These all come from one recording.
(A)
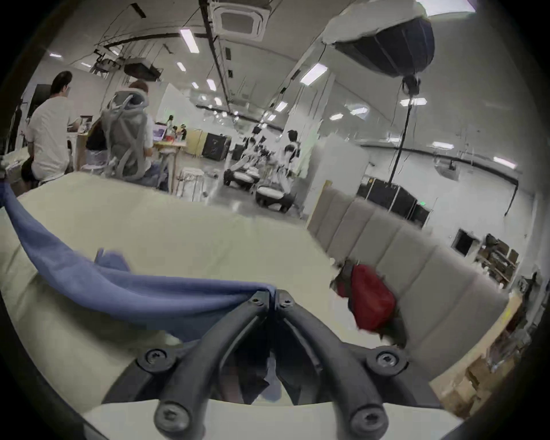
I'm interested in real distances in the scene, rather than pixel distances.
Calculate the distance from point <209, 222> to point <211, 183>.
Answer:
289.0 cm
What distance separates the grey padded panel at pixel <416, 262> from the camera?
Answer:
37.5 cm
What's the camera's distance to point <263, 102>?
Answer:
619.1 cm
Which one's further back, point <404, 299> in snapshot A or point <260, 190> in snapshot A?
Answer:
point <260, 190> in snapshot A
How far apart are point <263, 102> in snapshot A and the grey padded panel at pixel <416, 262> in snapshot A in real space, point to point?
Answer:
805.3 cm
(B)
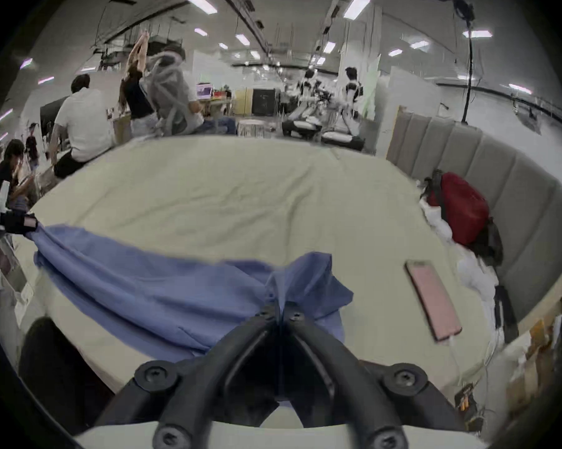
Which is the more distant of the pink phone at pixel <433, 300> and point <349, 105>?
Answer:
point <349, 105>
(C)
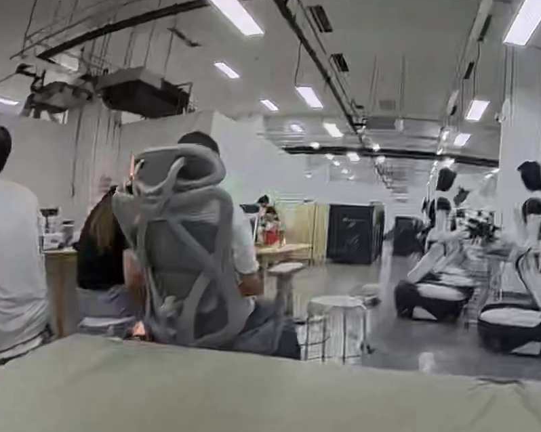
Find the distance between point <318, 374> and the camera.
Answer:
97.6 cm
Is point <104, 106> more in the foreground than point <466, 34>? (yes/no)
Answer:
no
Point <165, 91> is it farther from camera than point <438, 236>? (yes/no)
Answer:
yes
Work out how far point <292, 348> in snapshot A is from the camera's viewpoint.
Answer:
6.4 cm
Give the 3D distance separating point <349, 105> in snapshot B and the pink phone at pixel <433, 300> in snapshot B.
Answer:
288.4 cm
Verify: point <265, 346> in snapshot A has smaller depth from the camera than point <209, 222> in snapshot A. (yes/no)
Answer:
yes
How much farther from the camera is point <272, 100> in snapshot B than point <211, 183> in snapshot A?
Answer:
249.6 cm
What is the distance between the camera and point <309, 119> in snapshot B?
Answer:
349.3 cm
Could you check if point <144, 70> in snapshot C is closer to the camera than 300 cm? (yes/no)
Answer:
no
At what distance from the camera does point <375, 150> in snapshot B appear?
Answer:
257.7 cm
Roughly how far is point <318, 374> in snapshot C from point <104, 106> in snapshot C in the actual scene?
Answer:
802.0 cm
